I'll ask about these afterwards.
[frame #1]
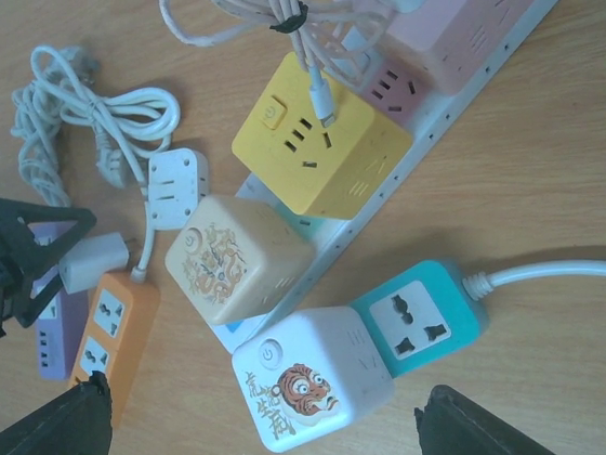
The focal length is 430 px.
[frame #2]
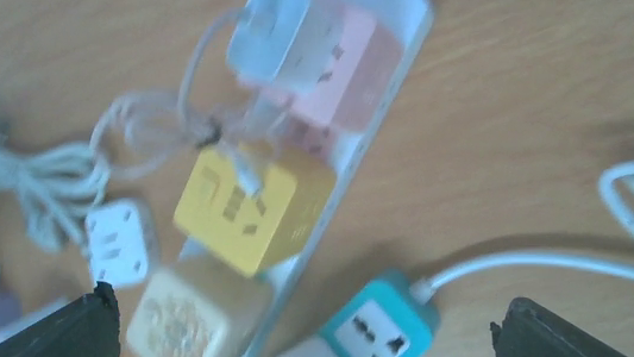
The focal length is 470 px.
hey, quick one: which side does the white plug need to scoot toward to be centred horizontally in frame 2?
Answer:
right
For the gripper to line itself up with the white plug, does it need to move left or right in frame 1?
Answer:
left
